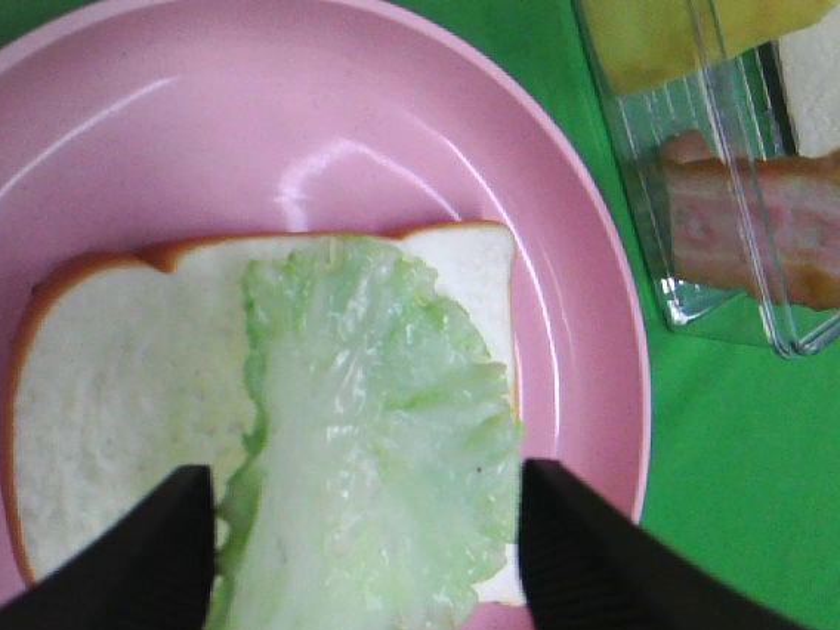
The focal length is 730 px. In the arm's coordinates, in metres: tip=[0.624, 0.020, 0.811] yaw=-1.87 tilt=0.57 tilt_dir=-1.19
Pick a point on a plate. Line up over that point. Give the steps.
Plate: at (135, 122)
Spot straight below the gripper: (262, 458)
Gap right in the picture ~ -0.025 m
Gap up in the picture ~ 0.076 m
Picture right, in the arm's axes = (cos(yaw), sin(yaw)) = (cos(-1.87), sin(-1.87)) = (-0.295, -0.956)
Picture up, in the arm's axes = (-sin(yaw), cos(yaw)) = (0.956, -0.295)
Move = gap right * picture right + gap up * picture up = -0.025 * (-0.295, -0.956) + 0.076 * (0.956, -0.295) = (0.080, 0.001) m
New position = tip + move = (0.624, 0.020) + (0.080, 0.001) = (0.704, 0.021) m
Length of the move = sqrt(0.080**2 + 0.001**2) = 0.080 m
Already lined up (within 0.02 m)? 0.080 >= 0.02, so no
